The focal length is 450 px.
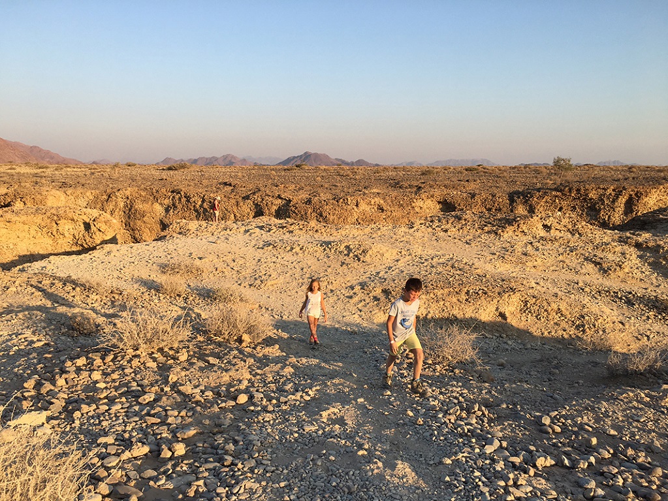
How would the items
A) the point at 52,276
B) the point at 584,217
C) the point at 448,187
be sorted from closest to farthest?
the point at 52,276
the point at 584,217
the point at 448,187

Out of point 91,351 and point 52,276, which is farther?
point 52,276

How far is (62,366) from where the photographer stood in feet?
16.3

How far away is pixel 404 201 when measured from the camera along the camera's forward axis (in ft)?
51.5

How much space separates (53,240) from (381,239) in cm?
1080

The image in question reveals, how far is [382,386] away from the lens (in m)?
5.23

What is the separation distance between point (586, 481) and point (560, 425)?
38.8 inches

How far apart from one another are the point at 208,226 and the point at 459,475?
1194 cm

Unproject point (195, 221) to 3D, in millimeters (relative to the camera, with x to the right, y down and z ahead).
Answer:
(-4467, -927, 14387)

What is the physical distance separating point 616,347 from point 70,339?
28.4 ft

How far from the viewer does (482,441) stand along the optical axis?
3.96m

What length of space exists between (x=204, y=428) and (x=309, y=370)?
1817 mm

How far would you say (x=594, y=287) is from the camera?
33.3 ft

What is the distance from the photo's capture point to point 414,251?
38.0 feet

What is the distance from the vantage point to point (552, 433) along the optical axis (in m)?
4.15

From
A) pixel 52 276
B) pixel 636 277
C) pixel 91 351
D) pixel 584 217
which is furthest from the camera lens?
pixel 584 217

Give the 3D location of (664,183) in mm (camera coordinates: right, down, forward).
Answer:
(12314, -2507, 16634)

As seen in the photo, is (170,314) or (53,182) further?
(53,182)

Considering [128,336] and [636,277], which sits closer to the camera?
[128,336]

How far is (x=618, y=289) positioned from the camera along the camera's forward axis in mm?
10146

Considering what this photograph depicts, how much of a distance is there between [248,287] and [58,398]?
18.9ft

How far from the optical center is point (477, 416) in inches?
177

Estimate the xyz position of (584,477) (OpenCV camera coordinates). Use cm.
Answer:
(192, 174, 342)
